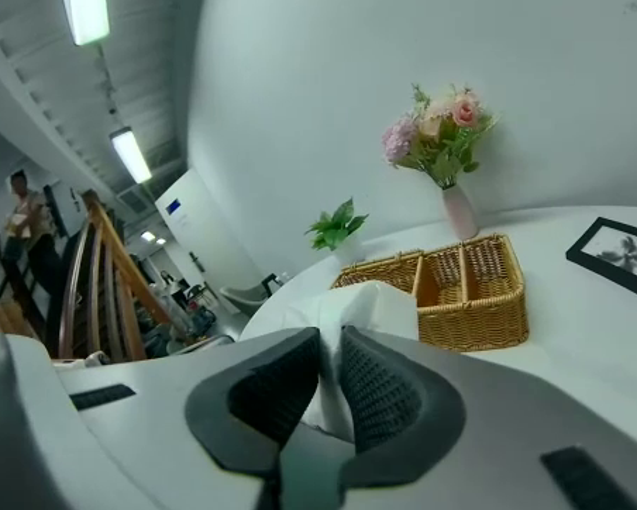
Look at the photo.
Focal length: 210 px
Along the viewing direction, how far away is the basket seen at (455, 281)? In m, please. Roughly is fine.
Approximately 0.34 metres
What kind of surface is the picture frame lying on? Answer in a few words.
A white tabletop
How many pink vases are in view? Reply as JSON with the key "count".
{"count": 1}
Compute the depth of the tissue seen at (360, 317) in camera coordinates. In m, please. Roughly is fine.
Approximately 0.12 metres
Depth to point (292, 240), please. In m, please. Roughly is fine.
Approximately 1.41 metres
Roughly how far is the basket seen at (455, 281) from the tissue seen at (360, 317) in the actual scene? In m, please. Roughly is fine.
Approximately 0.31 metres
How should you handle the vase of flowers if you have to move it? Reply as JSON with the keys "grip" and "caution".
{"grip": "hold the body of the vase gently but securely", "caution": "keep it upright and avoid crushing the blooms"}
